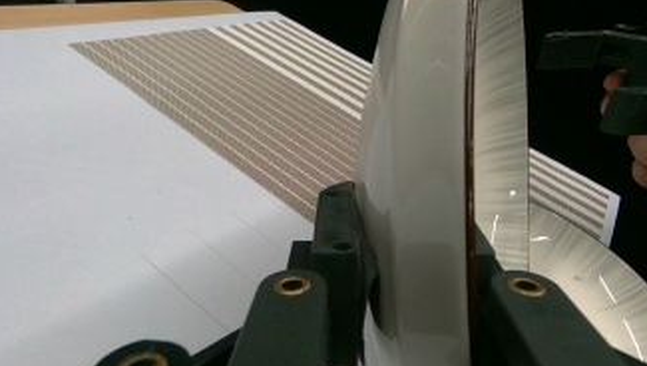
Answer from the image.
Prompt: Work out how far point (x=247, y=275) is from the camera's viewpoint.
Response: Relative to the camera, point (x=247, y=275) sits at a depth of 23 centimetres.

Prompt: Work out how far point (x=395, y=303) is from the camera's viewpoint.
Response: Relative to the camera, point (x=395, y=303) sits at a depth of 7 centimetres.

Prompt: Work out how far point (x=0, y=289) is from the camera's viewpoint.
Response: Relative to the camera, point (x=0, y=289) sits at a depth of 19 centimetres.

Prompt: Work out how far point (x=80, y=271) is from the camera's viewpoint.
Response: Relative to the camera, point (x=80, y=271) sits at a depth of 21 centimetres.

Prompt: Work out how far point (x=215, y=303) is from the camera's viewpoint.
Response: Relative to the camera, point (x=215, y=303) sits at a depth of 22 centimetres.

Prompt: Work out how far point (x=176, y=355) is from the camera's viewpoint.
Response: Relative to the camera, point (x=176, y=355) sits at a depth of 6 centimetres.

